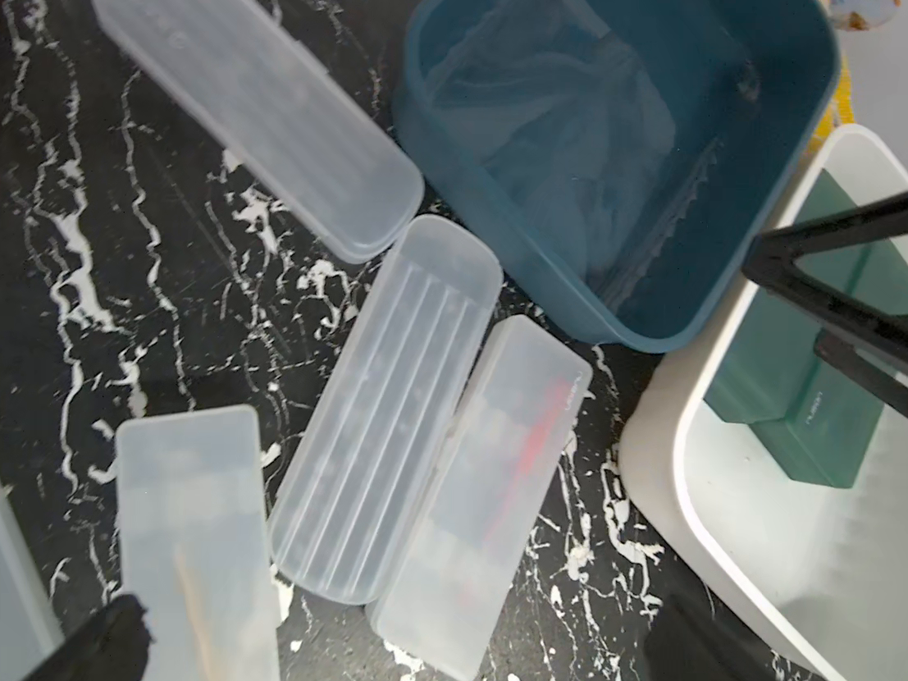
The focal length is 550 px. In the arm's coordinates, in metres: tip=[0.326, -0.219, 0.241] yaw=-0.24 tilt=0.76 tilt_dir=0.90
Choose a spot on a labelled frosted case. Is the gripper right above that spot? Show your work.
Labelled frosted case: pixel (193, 29)
Where the gripper would land: (253, 501)
Offset right in the picture ≈ -0.046 m
Offset up in the picture ≈ 0.246 m
Picture right, in the arm's axes = (cos(yaw), sin(yaw)) = (cos(-0.24), sin(-0.24)) = (0.971, -0.238)
Picture up, in the arm's axes = (-sin(yaw), cos(yaw)) = (0.238, 0.971)
Move = offset right · picture right + offset up · picture up = -0.046 · (0.971, -0.238) + 0.246 · (0.238, 0.971) = (0.014, 0.250) m
Goal = tip + move = (0.326, -0.219) + (0.014, 0.250) = (0.340, 0.031) m
Length of the move = √(0.014² + 0.250²) = 0.250 m
Lined up (within 0.02 m)? 0.250 ≥ 0.02, so no
